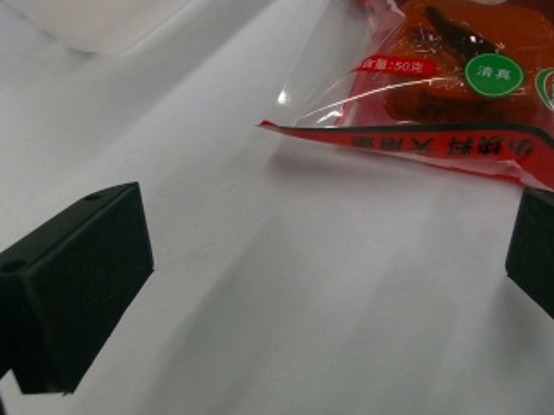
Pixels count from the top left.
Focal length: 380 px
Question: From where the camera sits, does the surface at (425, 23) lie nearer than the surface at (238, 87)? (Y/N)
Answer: Y

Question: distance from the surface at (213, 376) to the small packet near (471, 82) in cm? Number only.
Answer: 12.0

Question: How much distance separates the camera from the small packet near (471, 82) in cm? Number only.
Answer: 11.4

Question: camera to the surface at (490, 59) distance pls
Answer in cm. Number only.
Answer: 11.5

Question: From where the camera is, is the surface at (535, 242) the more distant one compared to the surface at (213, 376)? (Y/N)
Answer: N

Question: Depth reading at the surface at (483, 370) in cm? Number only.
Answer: 10.0

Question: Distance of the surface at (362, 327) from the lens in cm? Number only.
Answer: 11.1

